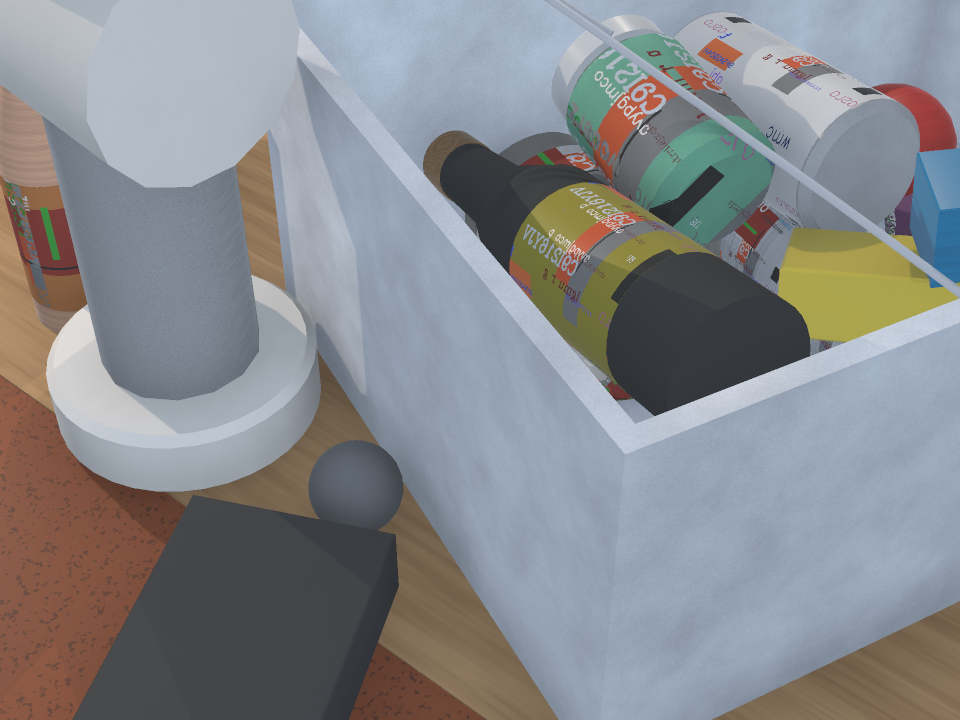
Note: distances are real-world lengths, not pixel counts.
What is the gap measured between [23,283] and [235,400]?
0.590 ft

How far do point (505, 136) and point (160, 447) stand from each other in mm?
232

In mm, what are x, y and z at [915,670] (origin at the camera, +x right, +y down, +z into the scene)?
(170, 121, 569)

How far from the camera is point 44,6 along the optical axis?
1.642ft

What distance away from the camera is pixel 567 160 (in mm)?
678

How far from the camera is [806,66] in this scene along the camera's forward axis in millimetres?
638

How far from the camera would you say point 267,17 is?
530 mm

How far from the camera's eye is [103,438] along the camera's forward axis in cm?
61.9

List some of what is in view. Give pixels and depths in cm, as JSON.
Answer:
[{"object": "ball", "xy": [356, 485], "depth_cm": 59.4}, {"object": "can", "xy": [810, 122], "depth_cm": 61.1}]

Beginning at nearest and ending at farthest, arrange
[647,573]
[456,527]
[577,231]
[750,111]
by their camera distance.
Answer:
[647,573] < [577,231] < [456,527] < [750,111]

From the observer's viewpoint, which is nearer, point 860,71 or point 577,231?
point 577,231

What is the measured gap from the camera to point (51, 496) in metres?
0.638

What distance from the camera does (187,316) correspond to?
1.977 feet

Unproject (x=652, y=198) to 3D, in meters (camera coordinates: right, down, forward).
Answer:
(0.069, -0.065, 0.583)

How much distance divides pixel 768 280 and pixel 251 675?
12.03 inches

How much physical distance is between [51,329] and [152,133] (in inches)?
9.03

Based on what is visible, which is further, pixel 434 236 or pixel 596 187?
pixel 596 187

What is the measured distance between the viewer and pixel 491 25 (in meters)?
0.673
